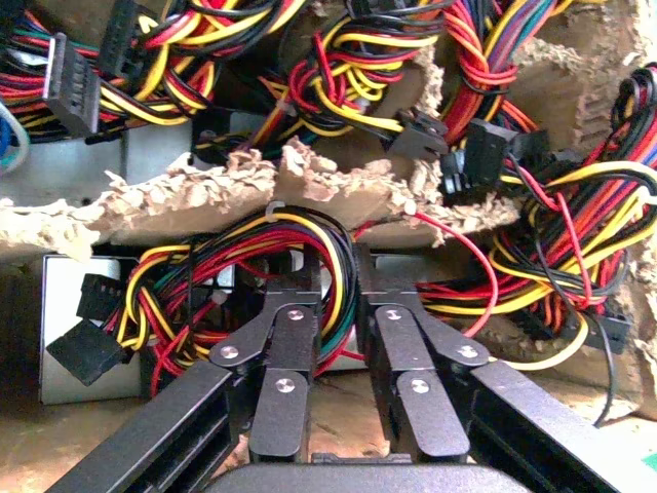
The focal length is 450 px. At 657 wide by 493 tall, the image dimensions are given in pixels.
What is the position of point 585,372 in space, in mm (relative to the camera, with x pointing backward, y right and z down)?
(-198, 111, 55)

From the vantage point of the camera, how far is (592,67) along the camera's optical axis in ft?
0.61

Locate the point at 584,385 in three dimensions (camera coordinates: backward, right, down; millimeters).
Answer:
(-200, 112, 61)

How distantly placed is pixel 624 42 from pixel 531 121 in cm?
4.2

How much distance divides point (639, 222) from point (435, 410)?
0.12 m

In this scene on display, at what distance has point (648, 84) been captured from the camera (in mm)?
145

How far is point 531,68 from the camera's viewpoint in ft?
0.61

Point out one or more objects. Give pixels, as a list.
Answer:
- silver-grey metal power supply (74, 387)

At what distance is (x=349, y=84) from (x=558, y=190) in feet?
0.28

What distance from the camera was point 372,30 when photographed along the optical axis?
137 millimetres

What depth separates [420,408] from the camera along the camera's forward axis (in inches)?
3.19

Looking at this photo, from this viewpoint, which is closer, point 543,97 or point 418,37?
point 418,37

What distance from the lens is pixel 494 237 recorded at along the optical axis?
0.610 feet

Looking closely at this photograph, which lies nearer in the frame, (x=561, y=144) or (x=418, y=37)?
(x=418, y=37)

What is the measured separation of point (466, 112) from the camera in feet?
0.56

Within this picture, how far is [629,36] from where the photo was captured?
179 mm

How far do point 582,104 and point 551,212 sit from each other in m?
0.05
